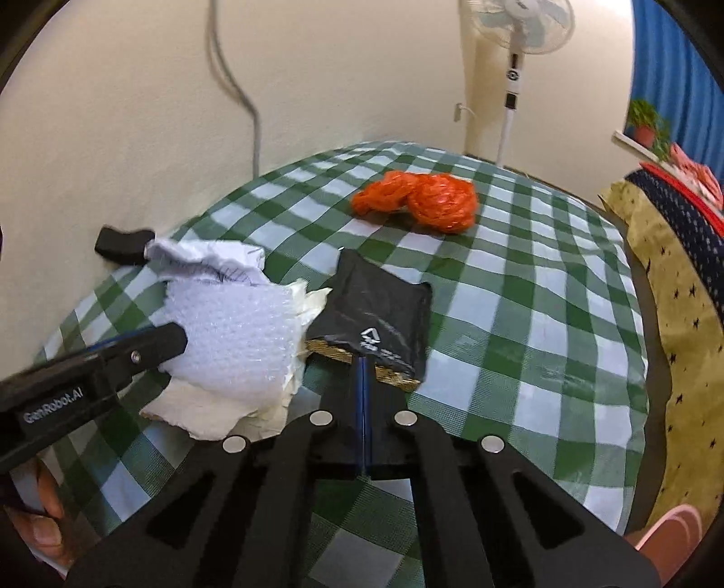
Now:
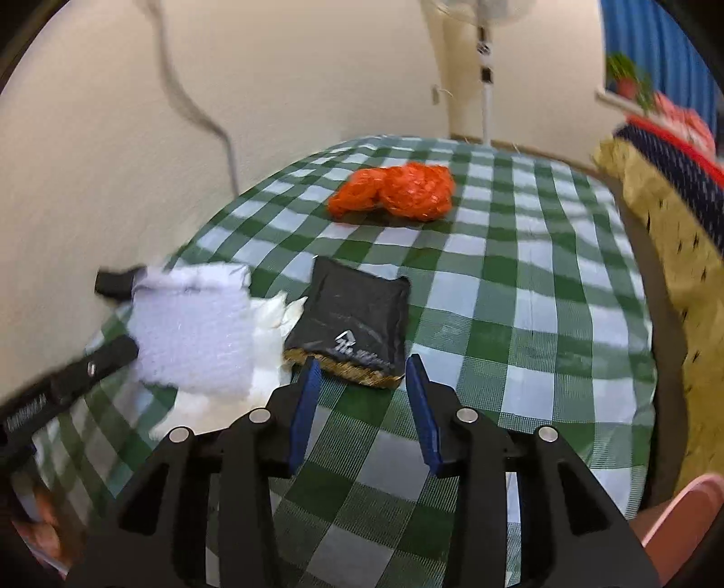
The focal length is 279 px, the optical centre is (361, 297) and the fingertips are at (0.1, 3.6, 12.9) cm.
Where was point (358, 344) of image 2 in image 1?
[382, 343]
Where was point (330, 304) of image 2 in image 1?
[356, 299]
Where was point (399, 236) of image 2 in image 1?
[422, 243]
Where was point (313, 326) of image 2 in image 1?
[338, 319]
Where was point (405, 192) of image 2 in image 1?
[435, 200]
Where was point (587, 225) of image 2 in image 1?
[597, 260]
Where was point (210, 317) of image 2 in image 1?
[233, 297]
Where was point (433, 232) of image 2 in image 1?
[455, 244]
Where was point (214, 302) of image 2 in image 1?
[237, 282]
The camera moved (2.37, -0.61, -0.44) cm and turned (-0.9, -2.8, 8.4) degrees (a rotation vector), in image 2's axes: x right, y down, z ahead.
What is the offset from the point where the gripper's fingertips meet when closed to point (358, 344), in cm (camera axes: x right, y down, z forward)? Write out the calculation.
Same point in image 1: (382, 343)
Lens distortion: small
Corrected for the turn = (382, 343) rotated by (0.9, 2.8, -8.4) degrees = (402, 334)
Parallax in x = 402 − 358 = 44 px
Pixels from centre = 402 − 361 = 41 px
Depth = (focal length × move right − pixels from centre × move ahead) / parallax = (279 × 2.37 − 41 × (-0.44)) / 44 = (661.23 − (-18.04)) / 44 = 679.27 / 44 = 15.4 cm
Right of the camera = (x − centre x) × depth / focal length = (358 − 361) × 15.4 / 279 = -0.2 cm
Down from the camera = (y − centre y) × depth / focal length = (344 − 297) × 15.4 / 279 = 2.6 cm
Offset = (right, down, depth) − fingertips = (-0.2, 2.6, 15.4) − (0.1, 3.6, 12.9) = (-0.3, -1.0, 2.5) cm
Between the fingers? no
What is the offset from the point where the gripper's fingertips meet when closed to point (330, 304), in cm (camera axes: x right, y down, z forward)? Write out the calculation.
Same point in image 1: (356, 299)
Lens distortion: small
Corrected for the turn = (356, 299) rotated by (0.9, 2.8, -8.4) degrees = (370, 294)
Parallax in x = 370 − 330 = 40 px
Pixels from centre = 370 − 361 = 9 px
Depth = (focal length × move right − pixels from centre × move ahead) / parallax = (279 × 2.37 − 9 × (-0.44)) / 40 = (661.23 − (-3.96)) / 40 = 665.19 / 40 = 16.6 cm
Right of the camera = (x − centre x) × depth / focal length = (330 − 361) × 16.6 / 279 = -1.8 cm
Down from the camera = (y − centre y) × depth / focal length = (304 − 297) × 16.6 / 279 = 0.4 cm
Offset = (right, down, depth) − fingertips = (-1.8, 0.4, 16.6) − (0.1, 3.6, 12.9) = (-1.9, -3.2, 3.7) cm
Between the fingers? no
